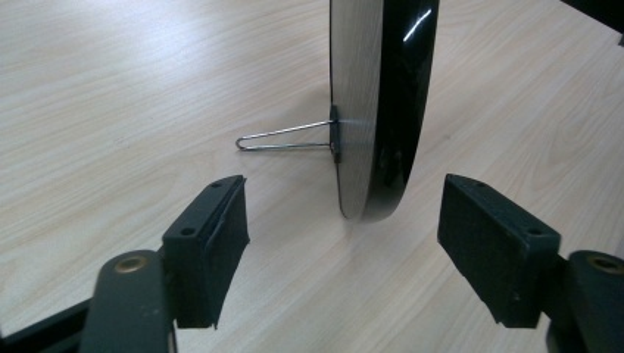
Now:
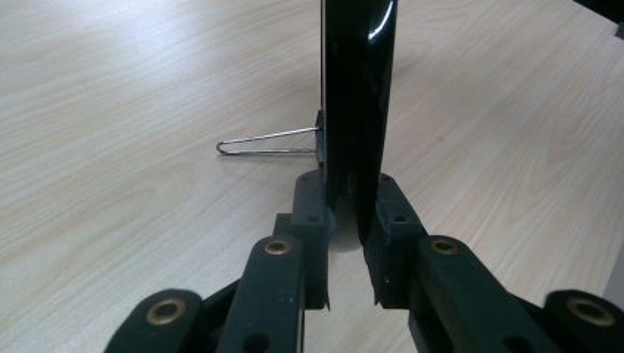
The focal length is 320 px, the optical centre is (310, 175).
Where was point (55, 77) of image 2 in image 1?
[86, 69]
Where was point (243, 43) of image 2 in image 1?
[261, 42]
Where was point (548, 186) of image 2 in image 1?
[549, 184]
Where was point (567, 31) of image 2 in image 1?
[571, 39]
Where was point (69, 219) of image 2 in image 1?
[101, 199]
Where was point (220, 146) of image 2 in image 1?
[239, 141]
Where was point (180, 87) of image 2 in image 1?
[201, 81]
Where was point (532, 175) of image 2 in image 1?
[534, 173]
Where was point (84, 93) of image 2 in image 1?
[113, 84]
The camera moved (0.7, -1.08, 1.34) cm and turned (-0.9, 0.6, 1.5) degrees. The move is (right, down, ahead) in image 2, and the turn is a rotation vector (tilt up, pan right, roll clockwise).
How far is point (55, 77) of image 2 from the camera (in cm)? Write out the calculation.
Same point in image 1: (86, 69)
Lens distortion: small
Without the rotation = (86, 69) rotated by (0.9, -0.6, -1.5) degrees = (77, 69)
Parallax in x = 77 - 55 = 22 px
Pixels from centre = 77 - 310 = -233 px
Depth = (focal length * move right - pixels from centre * move ahead) / parallax = (320 * 0.7 - (-233) * 1.34) / 22 = (224 - (-312.22)) / 22 = 536.22 / 22 = 24.4 cm
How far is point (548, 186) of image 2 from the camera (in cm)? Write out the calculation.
Same point in image 1: (549, 184)
Lens distortion: small
Without the rotation = (549, 184) rotated by (0.9, -0.6, -1.5) degrees = (544, 173)
Parallax in y = 173 - 186 = -13 px
Pixels from centre = 173 - 175 = -2 px
Depth = (focal length * move down - pixels from centre * move ahead) / parallax = (320 * (-1.08) - (-2) * 1.34) / (-13) = (-345.6 - (-2.68)) / (-13) = -342.92 / (-13) = 26.4 cm
